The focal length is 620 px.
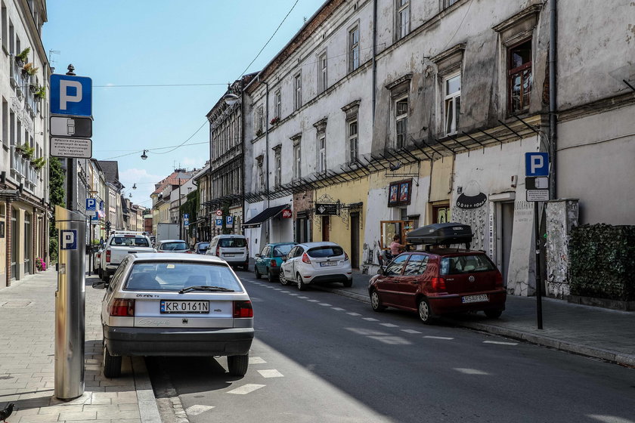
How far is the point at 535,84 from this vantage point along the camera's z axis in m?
15.8

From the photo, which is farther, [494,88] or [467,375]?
[494,88]

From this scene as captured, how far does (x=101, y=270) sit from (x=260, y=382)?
1877 centimetres

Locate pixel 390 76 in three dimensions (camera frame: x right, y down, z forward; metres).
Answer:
(2.75, -5.08, 23.39)

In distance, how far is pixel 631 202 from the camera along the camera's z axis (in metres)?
13.1

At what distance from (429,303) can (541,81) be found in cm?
708

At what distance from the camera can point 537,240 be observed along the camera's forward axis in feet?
35.3

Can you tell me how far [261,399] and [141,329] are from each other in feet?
4.90

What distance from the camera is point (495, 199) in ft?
55.6

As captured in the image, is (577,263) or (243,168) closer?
(577,263)

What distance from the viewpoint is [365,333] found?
10836 mm

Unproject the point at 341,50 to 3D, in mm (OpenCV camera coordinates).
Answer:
(1082, -7300, 28219)

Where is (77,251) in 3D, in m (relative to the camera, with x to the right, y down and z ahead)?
(-2.30, 0.39, 5.96)

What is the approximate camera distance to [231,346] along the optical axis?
6855 millimetres

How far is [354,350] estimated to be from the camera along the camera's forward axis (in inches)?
357

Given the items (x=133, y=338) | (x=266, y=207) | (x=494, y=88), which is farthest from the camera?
(x=266, y=207)

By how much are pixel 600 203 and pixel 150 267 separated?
34.9 ft

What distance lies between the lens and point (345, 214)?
27.8m

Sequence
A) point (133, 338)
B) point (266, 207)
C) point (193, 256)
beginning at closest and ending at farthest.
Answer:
point (133, 338) < point (193, 256) < point (266, 207)

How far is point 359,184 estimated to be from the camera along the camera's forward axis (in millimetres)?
26281

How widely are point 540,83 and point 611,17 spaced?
2419 millimetres

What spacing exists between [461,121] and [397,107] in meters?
4.78

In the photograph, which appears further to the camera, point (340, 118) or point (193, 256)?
point (340, 118)
